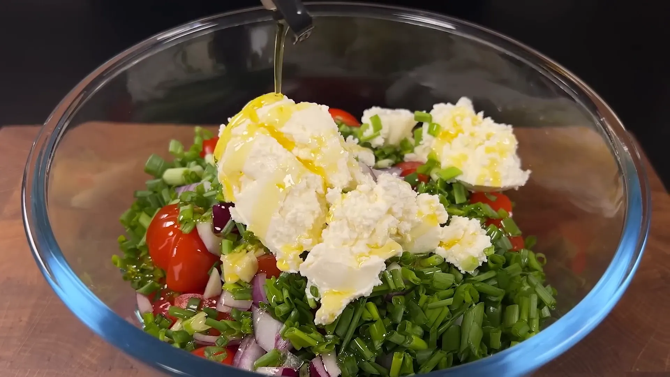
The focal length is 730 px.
the pouring oil near (279,53) z-depth:
30 cm
lens-to-salad mixture near (337,241) distance:
25 cm
further back: the white crumbled cheese near (283,172) or the feta cheese crumble near (471,147):
the feta cheese crumble
the white onion piece near (265,328) camera distance:
26 cm
camera distance difference the point at (185,155) vs the point at (408,249):
7 cm
depth reading for the halved cherry tomato near (178,252):
28 cm
